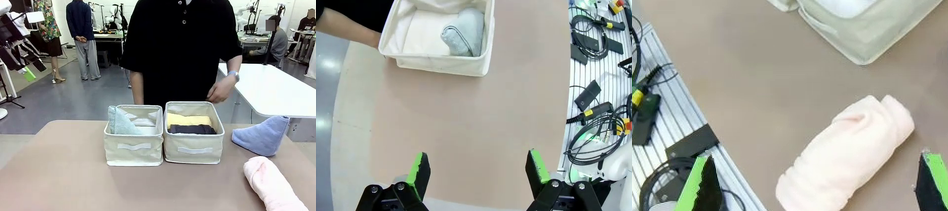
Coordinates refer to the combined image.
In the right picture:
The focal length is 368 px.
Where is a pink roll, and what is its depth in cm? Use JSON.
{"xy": [844, 160], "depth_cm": 50.3}
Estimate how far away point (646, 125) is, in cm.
90.0
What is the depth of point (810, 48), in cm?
73.1
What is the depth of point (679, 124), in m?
0.892
